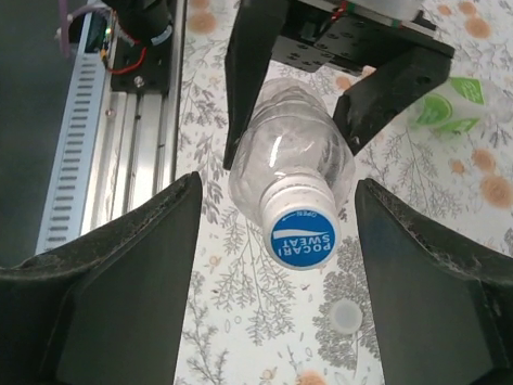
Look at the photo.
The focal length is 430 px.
Look at the green-label bottle at [453, 103]: is the plain bottle at [287, 145] to its left or its right in the photo?
left

in the picture, is the white cap at [344, 313] down or up relative to the green-label bottle at [453, 103]?
down

If a person nudged the white cap at [344, 313] into line with the gripper, toward which side of the image would they nudge it?
left

If the robot picked up the green-label bottle at [453, 103], which way would it have to carry it in the image to reach the blue cap at [303, 234], down or up?
down

Horizontally in the photo, is the path from the green-label bottle at [453, 103] to the blue cap at [303, 234] to the right or to the left?
left

Determine whether a 7 cm forward translation of the gripper leaves the fingertips short of the point level with the white cap at [344, 313]. Write 1 for yes and 0 for no.
0

does moving the plain bottle at [287, 145] to the white cap at [344, 313] mean bringing it closer to the camera or farther from the camera?
farther

